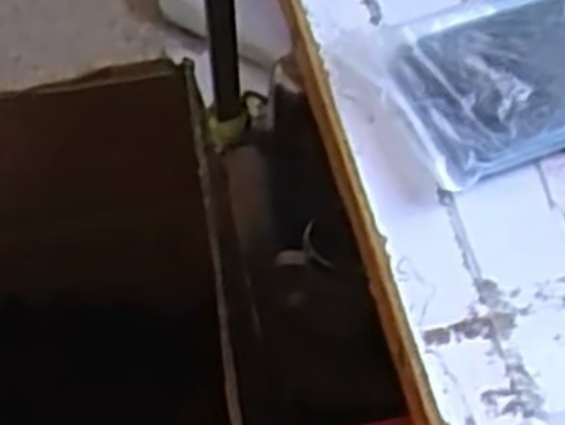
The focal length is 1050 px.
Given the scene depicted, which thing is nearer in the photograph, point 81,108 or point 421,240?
point 421,240

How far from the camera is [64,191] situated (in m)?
1.002

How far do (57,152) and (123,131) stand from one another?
0.066 m

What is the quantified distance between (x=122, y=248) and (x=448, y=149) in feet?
2.202

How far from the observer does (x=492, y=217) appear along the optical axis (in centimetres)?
41.5

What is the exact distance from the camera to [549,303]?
38.7 cm

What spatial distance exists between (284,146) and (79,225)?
0.215 metres

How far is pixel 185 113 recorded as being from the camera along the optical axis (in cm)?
93.7

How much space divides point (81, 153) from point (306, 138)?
20.4 centimetres

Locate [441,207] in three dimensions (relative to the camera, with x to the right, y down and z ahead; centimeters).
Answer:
(6.3, -0.2, 41.2)

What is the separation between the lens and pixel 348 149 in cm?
43.7

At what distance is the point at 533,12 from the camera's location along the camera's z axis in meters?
0.464

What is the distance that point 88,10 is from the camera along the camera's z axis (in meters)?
1.608

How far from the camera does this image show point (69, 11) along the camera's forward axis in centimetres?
162.6

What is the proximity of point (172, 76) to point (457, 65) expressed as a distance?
499 millimetres

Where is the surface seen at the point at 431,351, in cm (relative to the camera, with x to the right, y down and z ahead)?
(5.4, 5.0, 37.4)

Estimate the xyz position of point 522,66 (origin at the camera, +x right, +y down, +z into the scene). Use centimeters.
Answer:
(10.2, -6.2, 44.5)

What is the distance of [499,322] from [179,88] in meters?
0.580

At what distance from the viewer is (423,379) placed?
369 millimetres
